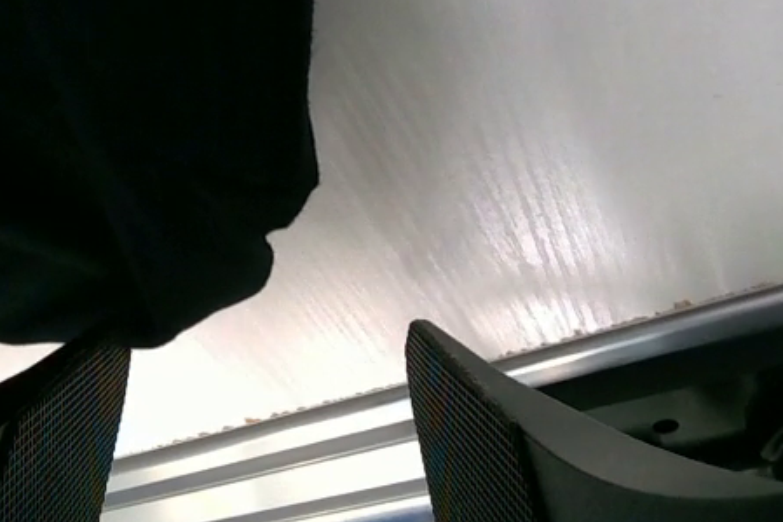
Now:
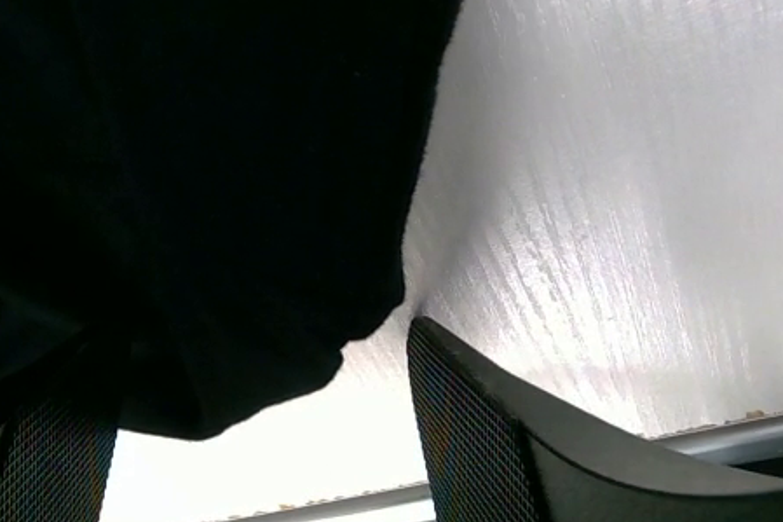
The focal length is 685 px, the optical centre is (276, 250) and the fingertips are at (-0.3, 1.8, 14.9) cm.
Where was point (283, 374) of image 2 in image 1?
[224, 275]
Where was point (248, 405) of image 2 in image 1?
[197, 312]
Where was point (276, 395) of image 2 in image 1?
[222, 299]
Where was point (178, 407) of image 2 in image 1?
[130, 320]
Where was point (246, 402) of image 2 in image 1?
[195, 309]
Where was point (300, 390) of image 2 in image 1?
[243, 292]
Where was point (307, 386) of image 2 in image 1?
[249, 287]
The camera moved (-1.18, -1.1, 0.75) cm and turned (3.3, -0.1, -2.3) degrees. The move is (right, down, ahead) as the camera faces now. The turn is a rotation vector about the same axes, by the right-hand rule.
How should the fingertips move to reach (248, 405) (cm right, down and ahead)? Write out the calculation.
In image 1: (197, 312)
Lens distortion: small
Without the rotation = (197, 312) rotated by (-3.3, 0.1, 2.3) degrees = (194, 349)
Shift in y = 349 - 405 = -56 px
Pixels from centre = 349 - 250 = 99 px
Depth = (focal length * move down - pixels from centre * move ahead) / shift = (685 * (-1.1) - 99 * 0.75) / (-56) = (-753.5 - 74.25) / (-56) = -827.75 / (-56) = 14.8 cm
Right of the camera = (x - centre x) * depth / focal length = (248 - 276) * 14.8 / 685 = -0.6 cm
Down from the camera = (y - centre y) * depth / focal length = (405 - 250) * 14.8 / 685 = 3.3 cm
From the fingertips = (right, down, depth) - fingertips = (-0.6, 3.3, 14.8) - (-0.3, 1.8, 14.9) = (-0.3, 1.5, -0.1) cm
Between the fingers? yes
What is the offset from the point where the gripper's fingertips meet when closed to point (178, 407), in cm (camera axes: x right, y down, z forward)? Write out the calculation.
In image 1: (130, 320)
Lens distortion: small
Without the rotation = (130, 320) rotated by (-3.3, 0.1, 2.3) degrees = (127, 354)
Shift in y = 354 - 407 = -53 px
Pixels from centre = 354 - 250 = 104 px
Depth = (focal length * move down - pixels from centre * move ahead) / shift = (685 * (-1.1) - 104 * 0.75) / (-53) = (-753.5 - 78) / (-53) = -831.5 / (-53) = 15.7 cm
Right of the camera = (x - centre x) * depth / focal length = (178 - 276) * 15.7 / 685 = -2.2 cm
Down from the camera = (y - centre y) * depth / focal length = (407 - 250) * 15.7 / 685 = 3.6 cm
From the fingertips = (right, down, depth) - fingertips = (-2.2, 3.6, 15.7) - (-0.3, 1.8, 14.9) = (-1.9, 1.8, 0.8) cm
Between the fingers? maybe
